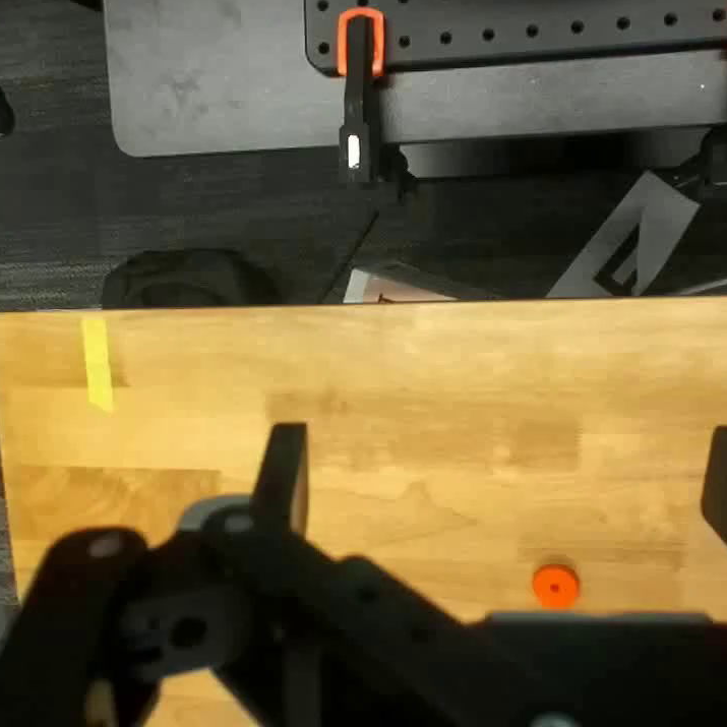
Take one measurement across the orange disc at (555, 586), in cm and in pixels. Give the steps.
Real span ≈ 4.0 cm
Edges: (531, 586), (581, 586)
Span in the image = 581 - 531 = 50 px
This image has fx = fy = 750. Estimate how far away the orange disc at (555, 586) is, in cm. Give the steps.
Depth = focal length * real span / span in the image = 750 * 4.0 / 50 = 60.0 cm
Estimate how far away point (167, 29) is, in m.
0.740
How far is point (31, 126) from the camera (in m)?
1.672
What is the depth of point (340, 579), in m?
0.094
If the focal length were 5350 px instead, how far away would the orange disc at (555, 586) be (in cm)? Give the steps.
Depth = focal length * real span / span in the image = 5350 * 4.0 / 50 = 428.0 cm
